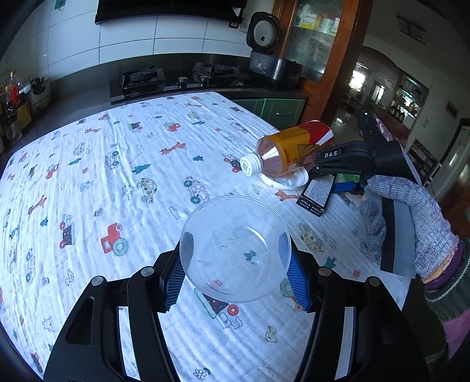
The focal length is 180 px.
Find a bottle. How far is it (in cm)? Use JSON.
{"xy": [291, 149], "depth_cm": 25.0}
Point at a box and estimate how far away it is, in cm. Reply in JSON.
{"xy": [314, 199], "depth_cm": 25.5}
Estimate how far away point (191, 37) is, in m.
0.804
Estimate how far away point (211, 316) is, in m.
0.142
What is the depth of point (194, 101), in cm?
49.7
